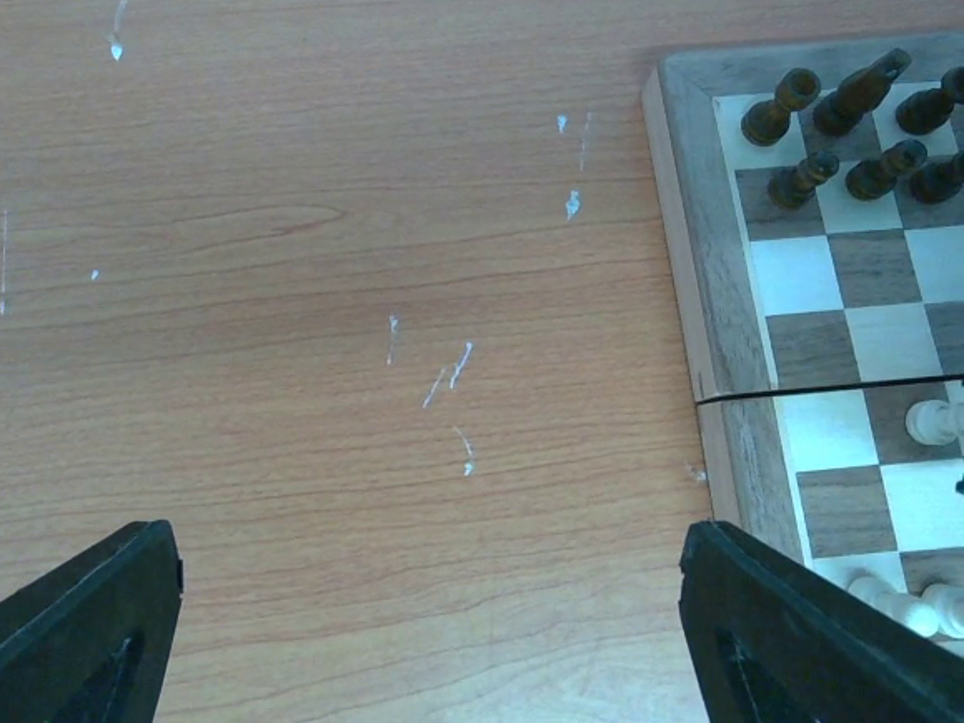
How far in front of the end effector tip, along its axis, is the pawn located at (873, 177) in inches? Return JSON.
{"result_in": 6.9}

how much do i slide the jaws over and up or down so they're lined up on the pawn located at (873, 177)
[inches] Return JSON. Positive means right and down.
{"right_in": 6.6, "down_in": -0.8}

What distance is the board located at (821, 310) from the camera at in inches? Return JSON.
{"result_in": 9.6}

How far should the hand move laterally to line up with the board located at (821, 310) in inches? Return JSON. Use signs: + is right.
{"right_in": 5.8}

